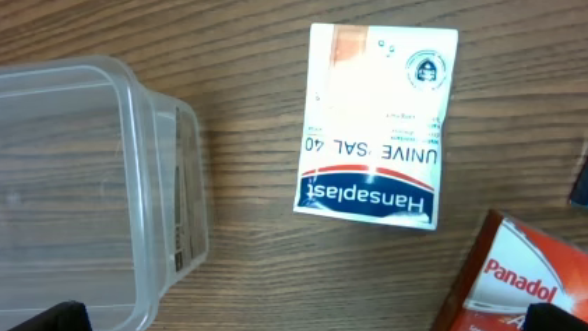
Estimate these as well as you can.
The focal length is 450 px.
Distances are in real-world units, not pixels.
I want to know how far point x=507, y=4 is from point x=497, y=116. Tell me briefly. Somewhere around 6.6 cm.
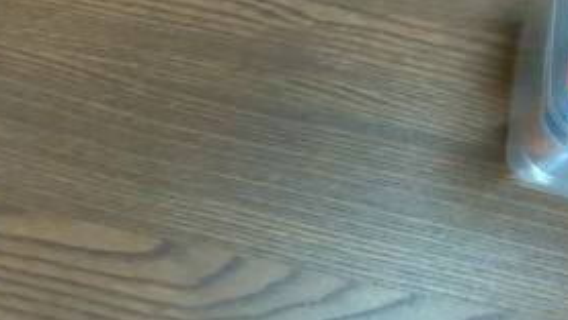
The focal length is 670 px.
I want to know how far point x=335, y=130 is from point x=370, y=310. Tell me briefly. Somewhere around 10.1 cm.
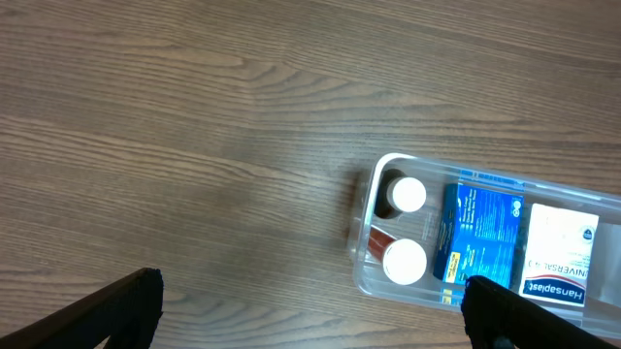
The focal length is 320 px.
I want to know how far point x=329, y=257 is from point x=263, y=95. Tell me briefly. Somewhere around 20.8 cm.
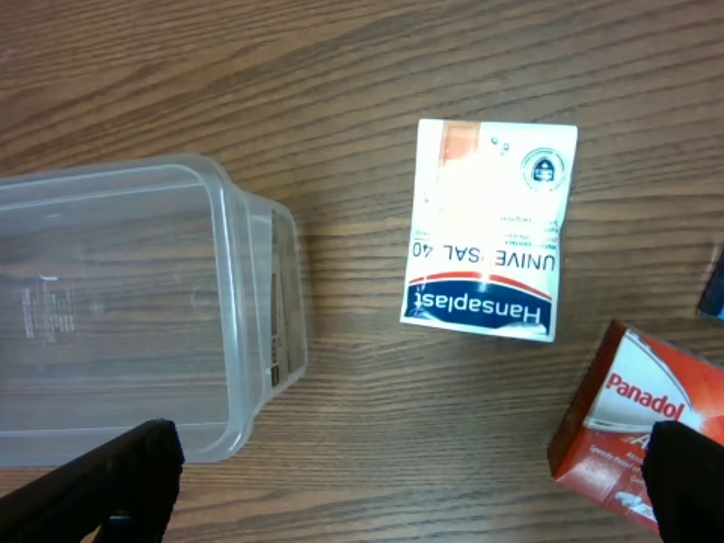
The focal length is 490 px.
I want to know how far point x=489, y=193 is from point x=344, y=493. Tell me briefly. Somewhere around 20.3 cm.
